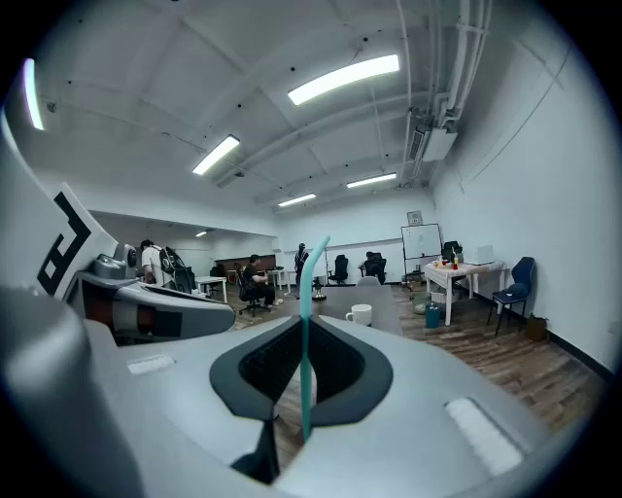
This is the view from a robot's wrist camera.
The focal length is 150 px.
**Question:** At what distance from the camera does the point at (364, 170) appear, in metres? Number only.
**Answer:** 3.36

**Question:** So how far is the cup at pixel (360, 314) from the straw at pixel (305, 331), in metres? Number only.
**Answer:** 0.64

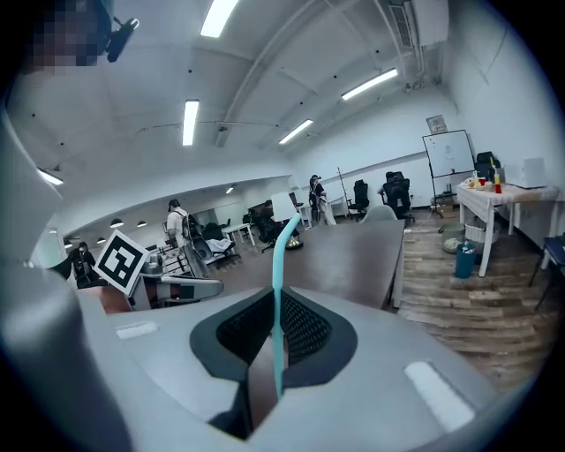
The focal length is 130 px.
**Question:** At what distance from the camera does the point at (276, 328) appear, in metres? Number only.
**Answer:** 0.10

**Question:** So how far is the straw at pixel (277, 283) from the point at (210, 151), in metres? Number only.
**Answer:** 4.41

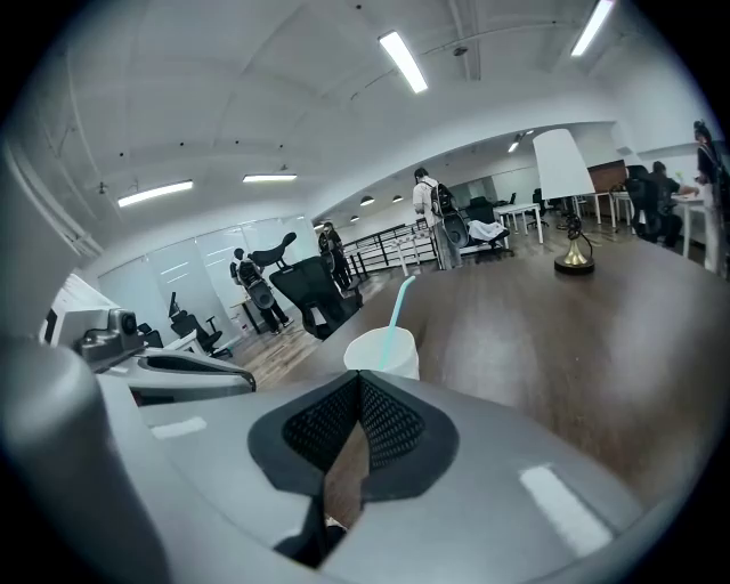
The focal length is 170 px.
**Question:** At what distance from the camera does the point at (363, 129) appear, in metres? Number only.
**Answer:** 3.01

**Question:** So how far is the point at (505, 244) from the point at (502, 368), in metres? Number only.
**Answer:** 3.50

